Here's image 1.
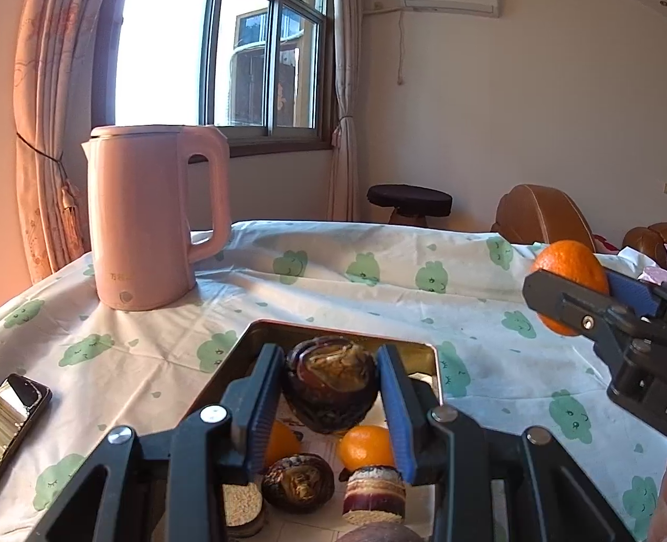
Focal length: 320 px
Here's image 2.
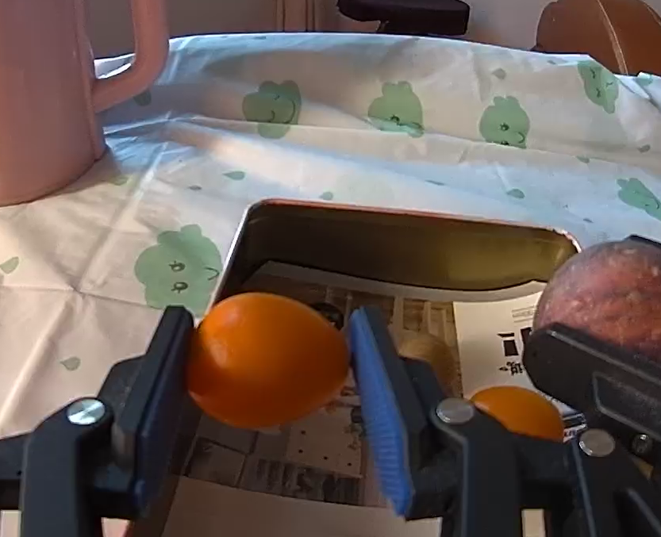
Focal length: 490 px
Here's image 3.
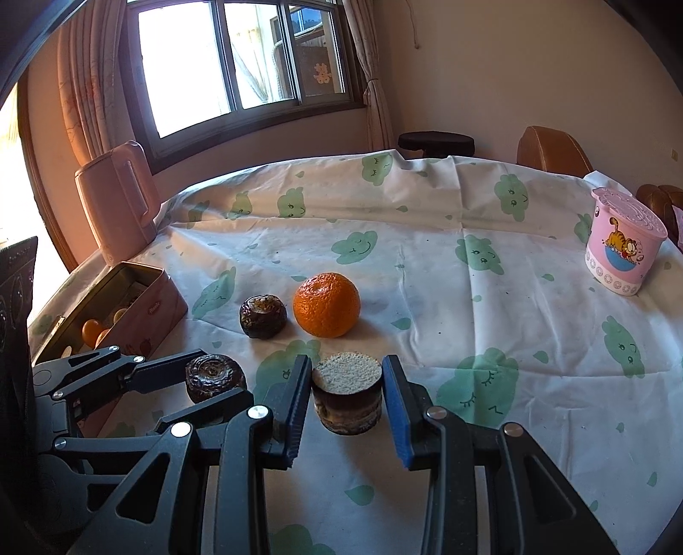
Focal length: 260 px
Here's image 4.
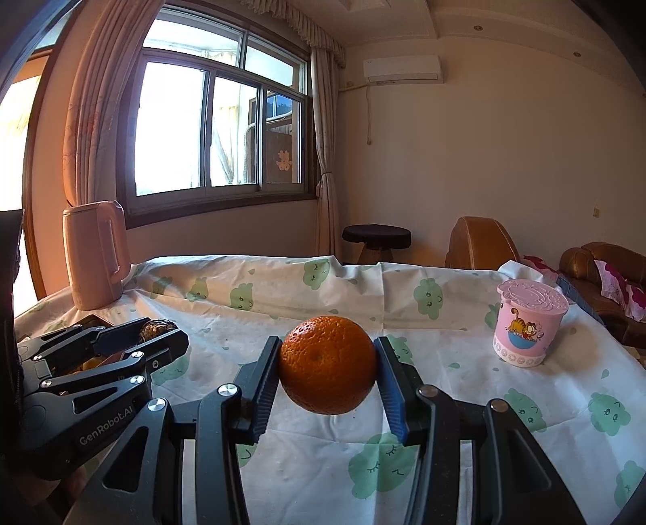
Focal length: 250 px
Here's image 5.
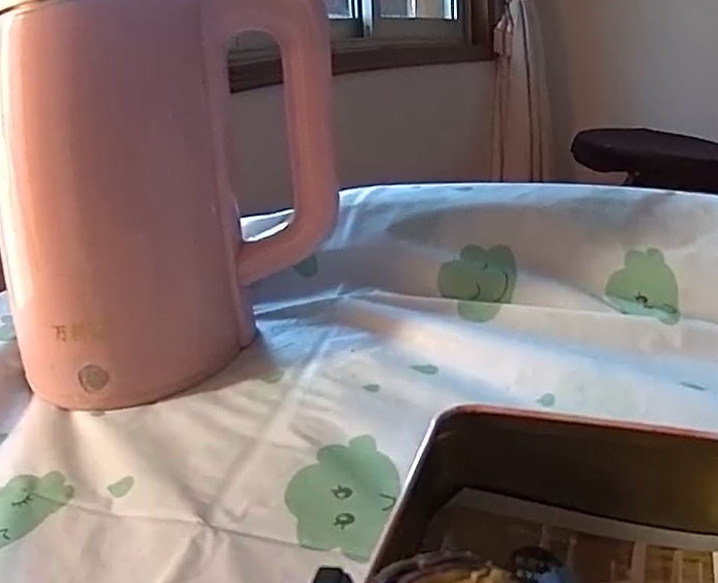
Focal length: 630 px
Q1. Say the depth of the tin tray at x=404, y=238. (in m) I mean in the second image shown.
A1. 0.215

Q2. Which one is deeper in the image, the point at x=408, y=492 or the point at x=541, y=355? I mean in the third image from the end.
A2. point at x=541, y=355

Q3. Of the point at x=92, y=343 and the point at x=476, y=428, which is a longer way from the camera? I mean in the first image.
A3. point at x=92, y=343

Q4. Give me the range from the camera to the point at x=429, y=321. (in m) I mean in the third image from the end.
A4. 0.176

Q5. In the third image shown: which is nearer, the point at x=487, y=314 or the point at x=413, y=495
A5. point at x=413, y=495

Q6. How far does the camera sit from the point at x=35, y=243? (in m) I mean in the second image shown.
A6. 0.235

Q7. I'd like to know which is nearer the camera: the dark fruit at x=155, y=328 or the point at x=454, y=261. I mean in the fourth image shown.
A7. dark fruit at x=155, y=328

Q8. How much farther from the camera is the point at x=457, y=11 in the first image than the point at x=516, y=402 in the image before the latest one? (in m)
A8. 1.590

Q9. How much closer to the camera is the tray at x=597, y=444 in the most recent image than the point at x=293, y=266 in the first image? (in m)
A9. 0.231

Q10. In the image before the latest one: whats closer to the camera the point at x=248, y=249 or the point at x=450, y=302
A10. point at x=450, y=302

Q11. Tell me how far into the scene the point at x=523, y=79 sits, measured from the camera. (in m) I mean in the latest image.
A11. 2.166

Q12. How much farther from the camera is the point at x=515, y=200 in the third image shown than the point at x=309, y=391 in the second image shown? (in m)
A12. 0.138

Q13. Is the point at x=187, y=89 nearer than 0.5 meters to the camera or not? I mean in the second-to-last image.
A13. No.

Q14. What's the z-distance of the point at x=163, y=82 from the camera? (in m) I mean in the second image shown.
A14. 0.346

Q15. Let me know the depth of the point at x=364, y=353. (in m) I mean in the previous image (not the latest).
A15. 0.100

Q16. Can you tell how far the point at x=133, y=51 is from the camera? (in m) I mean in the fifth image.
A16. 0.260

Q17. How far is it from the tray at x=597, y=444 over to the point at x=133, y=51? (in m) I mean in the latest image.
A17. 0.251

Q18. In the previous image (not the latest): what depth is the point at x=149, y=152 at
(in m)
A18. 0.975

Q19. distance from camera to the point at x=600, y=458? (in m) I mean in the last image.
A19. 0.185

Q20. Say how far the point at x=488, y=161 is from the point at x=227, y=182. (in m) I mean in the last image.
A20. 2.110

